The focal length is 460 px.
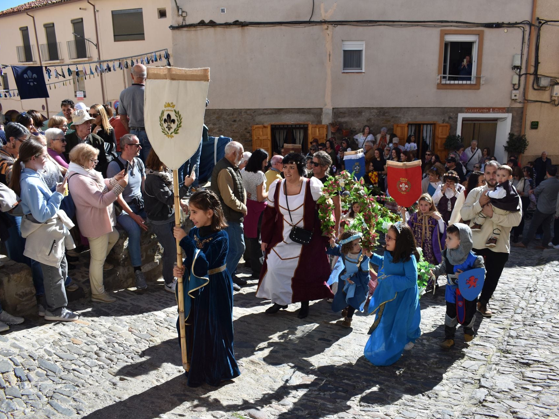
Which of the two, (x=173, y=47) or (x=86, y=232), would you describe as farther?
(x=173, y=47)

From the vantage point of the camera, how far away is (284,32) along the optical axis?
16.0 m

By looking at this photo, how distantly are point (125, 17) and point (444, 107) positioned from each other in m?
16.2

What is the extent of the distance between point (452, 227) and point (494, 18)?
1413 centimetres

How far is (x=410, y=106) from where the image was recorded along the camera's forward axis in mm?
16636

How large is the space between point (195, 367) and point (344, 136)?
44.2 feet

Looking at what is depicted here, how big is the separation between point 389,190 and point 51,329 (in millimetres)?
5120

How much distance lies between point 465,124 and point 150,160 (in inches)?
577

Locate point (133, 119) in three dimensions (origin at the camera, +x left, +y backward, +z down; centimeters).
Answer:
(244, -778, -149)

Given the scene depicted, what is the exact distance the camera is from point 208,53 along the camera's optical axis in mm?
16231

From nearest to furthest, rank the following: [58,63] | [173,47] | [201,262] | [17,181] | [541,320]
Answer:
1. [201,262]
2. [17,181]
3. [541,320]
4. [173,47]
5. [58,63]

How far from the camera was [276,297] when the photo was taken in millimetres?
5759

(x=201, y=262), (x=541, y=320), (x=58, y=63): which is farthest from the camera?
(x=58, y=63)

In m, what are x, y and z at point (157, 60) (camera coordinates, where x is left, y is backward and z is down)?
(4.91, -18.73, -6.01)

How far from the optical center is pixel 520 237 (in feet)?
38.1

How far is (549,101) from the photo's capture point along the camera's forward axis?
1686cm

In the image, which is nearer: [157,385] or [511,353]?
[157,385]

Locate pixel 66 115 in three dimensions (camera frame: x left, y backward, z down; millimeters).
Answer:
(3835, -8402, -1700)

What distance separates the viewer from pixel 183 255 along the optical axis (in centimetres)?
632

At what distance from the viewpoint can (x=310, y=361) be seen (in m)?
4.86

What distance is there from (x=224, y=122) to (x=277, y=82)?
7.71 ft

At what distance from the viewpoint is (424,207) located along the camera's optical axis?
6.82 m

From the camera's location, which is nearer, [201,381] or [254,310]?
[201,381]
